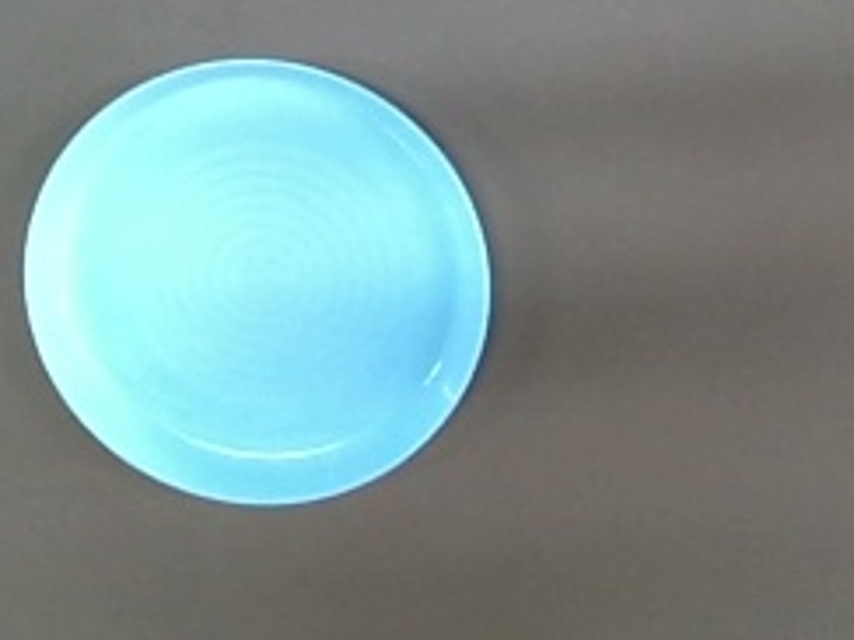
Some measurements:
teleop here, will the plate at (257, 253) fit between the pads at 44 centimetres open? Yes.
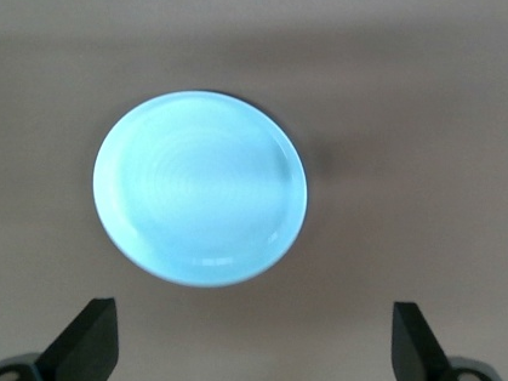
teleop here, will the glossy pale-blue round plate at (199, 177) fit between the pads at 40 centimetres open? Yes.
